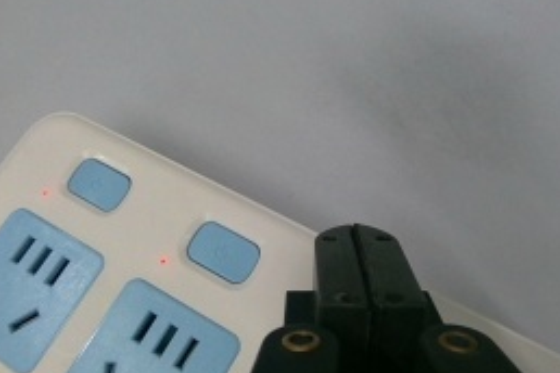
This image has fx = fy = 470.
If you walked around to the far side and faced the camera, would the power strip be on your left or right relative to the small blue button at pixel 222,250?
right
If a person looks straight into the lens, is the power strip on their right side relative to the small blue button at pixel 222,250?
yes
